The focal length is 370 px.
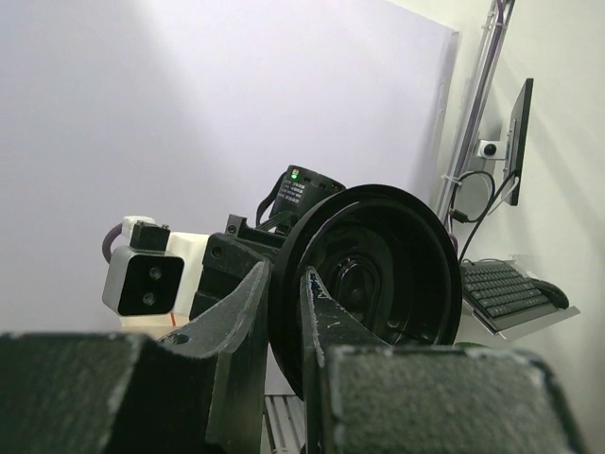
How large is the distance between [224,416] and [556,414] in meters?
0.047

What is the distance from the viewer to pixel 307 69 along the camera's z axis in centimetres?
69.4

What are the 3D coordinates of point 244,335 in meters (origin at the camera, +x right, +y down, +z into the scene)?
(-0.012, 0.023, 0.080)

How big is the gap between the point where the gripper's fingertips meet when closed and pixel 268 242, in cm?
9.8

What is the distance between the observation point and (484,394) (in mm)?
31

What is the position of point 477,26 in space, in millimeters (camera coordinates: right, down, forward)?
(376, -432, 778)

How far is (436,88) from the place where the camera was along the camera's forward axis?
0.773 meters

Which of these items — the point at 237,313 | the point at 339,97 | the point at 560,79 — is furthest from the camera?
the point at 560,79

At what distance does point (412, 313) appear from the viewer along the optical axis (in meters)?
0.179

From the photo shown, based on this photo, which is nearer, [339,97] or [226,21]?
[226,21]

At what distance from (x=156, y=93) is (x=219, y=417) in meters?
0.674

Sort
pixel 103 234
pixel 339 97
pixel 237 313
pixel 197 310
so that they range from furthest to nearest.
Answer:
pixel 339 97 → pixel 103 234 → pixel 197 310 → pixel 237 313

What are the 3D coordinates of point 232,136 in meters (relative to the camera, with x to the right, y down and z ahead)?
(-0.128, -0.171, 0.683)

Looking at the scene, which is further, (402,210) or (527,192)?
(527,192)

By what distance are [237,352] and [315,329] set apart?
0.068 ft

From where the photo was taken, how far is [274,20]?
2.166 ft

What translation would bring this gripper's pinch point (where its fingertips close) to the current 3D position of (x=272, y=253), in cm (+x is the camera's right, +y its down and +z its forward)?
(-1.1, -0.3, 7.7)

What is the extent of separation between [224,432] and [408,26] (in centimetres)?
83.0

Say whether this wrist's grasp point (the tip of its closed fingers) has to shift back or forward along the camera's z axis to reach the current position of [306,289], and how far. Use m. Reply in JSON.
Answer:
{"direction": "back", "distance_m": 0.035}

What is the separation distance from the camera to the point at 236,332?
8.2 centimetres

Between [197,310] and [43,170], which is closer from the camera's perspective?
[197,310]

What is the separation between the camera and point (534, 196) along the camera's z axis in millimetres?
954

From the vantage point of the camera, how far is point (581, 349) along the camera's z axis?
111.9 cm

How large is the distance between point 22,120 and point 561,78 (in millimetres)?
1140

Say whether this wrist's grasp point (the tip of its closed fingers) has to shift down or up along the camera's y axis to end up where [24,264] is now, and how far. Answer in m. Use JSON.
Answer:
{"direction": "down", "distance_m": 0.043}

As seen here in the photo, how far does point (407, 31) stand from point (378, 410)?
2.752ft

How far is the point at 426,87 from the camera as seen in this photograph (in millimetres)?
767
